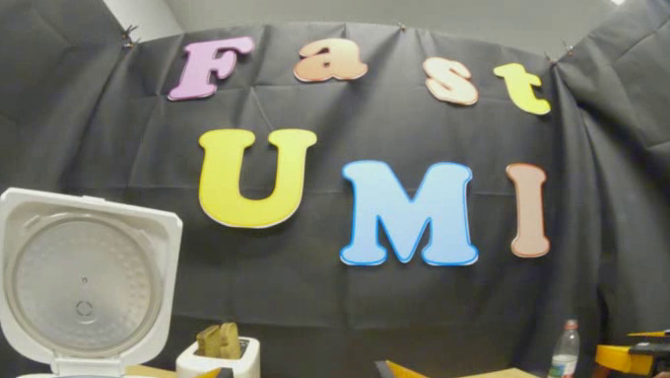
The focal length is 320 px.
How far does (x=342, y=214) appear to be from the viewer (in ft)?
2.832

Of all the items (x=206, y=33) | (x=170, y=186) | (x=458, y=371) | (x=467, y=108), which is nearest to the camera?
(x=458, y=371)

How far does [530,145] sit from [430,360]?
33.59 inches

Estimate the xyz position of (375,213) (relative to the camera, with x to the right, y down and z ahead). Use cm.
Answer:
(11.3, 7.5, 86.0)

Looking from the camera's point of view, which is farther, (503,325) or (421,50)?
(421,50)

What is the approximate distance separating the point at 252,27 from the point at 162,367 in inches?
57.30

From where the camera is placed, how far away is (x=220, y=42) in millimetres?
1093

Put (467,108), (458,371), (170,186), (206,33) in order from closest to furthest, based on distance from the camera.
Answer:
(458,371) → (170,186) → (467,108) → (206,33)

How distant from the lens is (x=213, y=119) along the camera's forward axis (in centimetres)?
96.3

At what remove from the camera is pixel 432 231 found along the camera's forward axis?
84.2cm

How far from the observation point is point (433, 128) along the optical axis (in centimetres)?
95.5

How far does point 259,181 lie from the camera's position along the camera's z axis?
2.937 ft

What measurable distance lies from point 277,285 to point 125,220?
548mm

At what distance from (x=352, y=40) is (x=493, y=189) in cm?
77.7

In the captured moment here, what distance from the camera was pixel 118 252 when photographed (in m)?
0.317

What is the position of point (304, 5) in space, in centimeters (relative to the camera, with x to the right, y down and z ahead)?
(-19.0, -173.5, 218.5)

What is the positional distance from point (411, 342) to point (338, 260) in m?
0.336

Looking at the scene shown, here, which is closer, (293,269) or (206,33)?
(293,269)

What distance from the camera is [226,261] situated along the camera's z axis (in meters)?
0.816

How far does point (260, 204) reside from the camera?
2.825ft

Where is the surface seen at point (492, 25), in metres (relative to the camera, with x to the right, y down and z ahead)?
(1.348, -1.620, 2.088)

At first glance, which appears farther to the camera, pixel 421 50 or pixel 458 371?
pixel 421 50

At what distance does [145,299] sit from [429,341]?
0.733 meters
